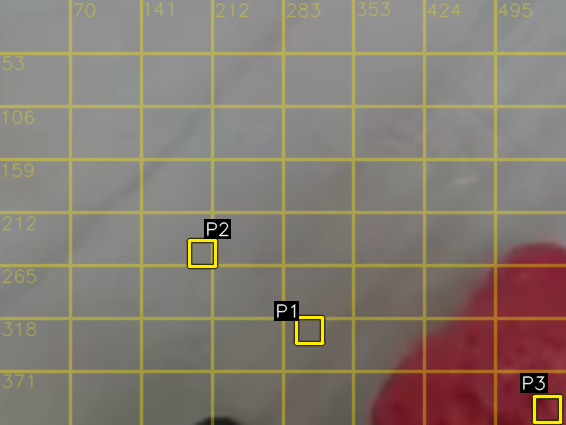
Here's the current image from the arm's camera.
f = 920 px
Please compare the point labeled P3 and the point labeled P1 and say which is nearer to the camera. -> the point labeled P3
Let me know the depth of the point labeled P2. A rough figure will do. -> 0.11 m
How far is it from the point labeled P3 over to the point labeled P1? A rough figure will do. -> 0.03 m
